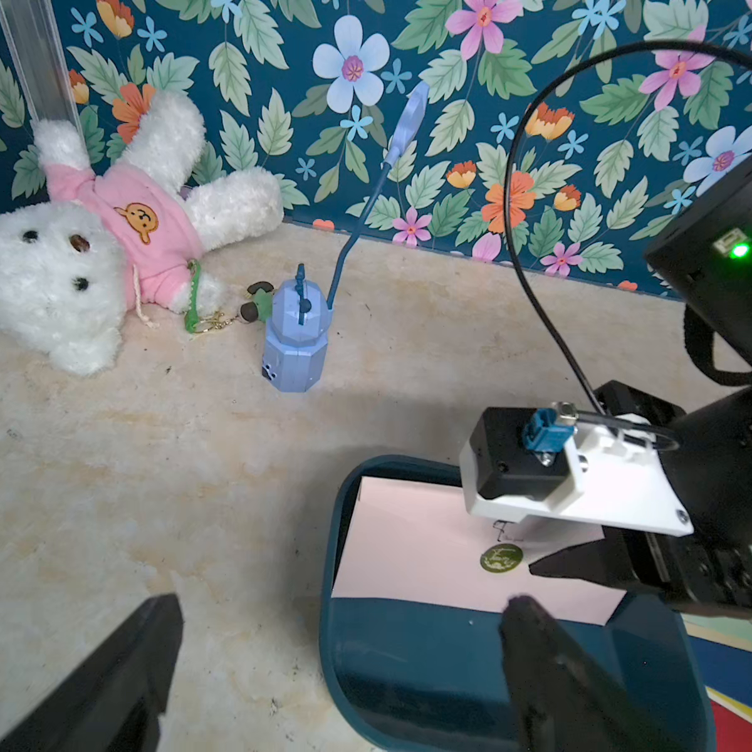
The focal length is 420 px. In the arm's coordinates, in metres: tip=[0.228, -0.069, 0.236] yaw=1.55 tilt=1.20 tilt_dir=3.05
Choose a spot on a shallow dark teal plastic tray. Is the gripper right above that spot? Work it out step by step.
Shallow dark teal plastic tray: at (410, 659)
Going straight down, the gripper lands at: (276, 718)
Gap right in the picture ≈ 0.089 m
Gap up in the picture ≈ 0.032 m
Picture right, in the arm's axes = (cos(yaw), sin(yaw)) = (cos(1.55), sin(1.55)) = (0.021, 1.000)
Picture up, in the arm's axes = (-sin(yaw), cos(yaw)) = (-1.000, 0.021)
Move = gap right · picture right + gap up · picture up = 0.089 · (0.021, 1.000) + 0.032 · (-1.000, 0.021) = (-0.030, 0.090) m
Target = tip + move = (0.228, -0.069) + (-0.030, 0.090) = (0.198, 0.021) m
Length of the move = √((-0.030)² + 0.090²) = 0.095 m
Lined up (within 0.02 m)? 0.095 ≥ 0.02, so no
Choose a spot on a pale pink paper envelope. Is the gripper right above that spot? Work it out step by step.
Pale pink paper envelope: at (414, 539)
Going straight down, the gripper lands at: (276, 718)
Gap right in the picture ≈ 0.073 m
Gap up in the picture ≈ 0.083 m
Picture right, in the arm's axes = (cos(yaw), sin(yaw)) = (cos(1.55), sin(1.55)) = (0.021, 1.000)
Picture up, in the arm's axes = (-sin(yaw), cos(yaw)) = (-1.000, 0.021)
Move = gap right · picture right + gap up · picture up = 0.073 · (0.021, 1.000) + 0.083 · (-1.000, 0.021) = (-0.081, 0.075) m
Target = tip + move = (0.228, -0.069) + (-0.081, 0.075) = (0.147, 0.006) m
Length of the move = √((-0.081)² + 0.075²) = 0.110 m
Lined up (within 0.02 m)? 0.110 ≥ 0.02, so no
